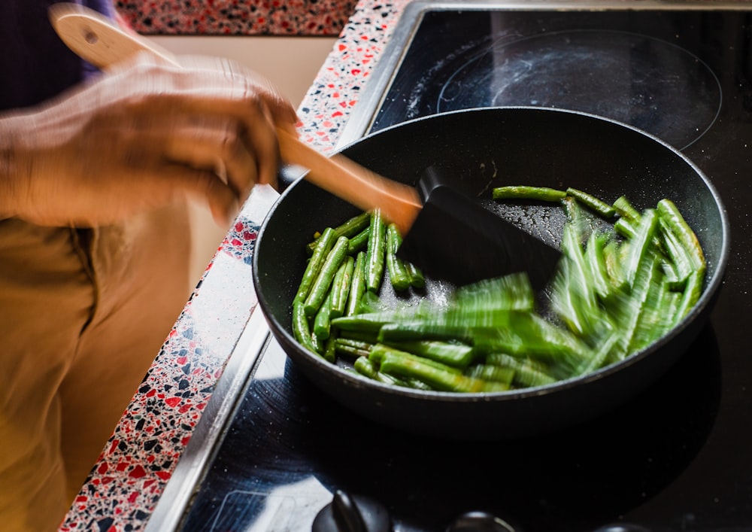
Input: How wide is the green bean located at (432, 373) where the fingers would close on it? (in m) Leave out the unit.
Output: 0.011
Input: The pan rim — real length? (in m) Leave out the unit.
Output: 0.227
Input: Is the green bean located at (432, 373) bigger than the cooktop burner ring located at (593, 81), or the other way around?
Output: cooktop burner ring
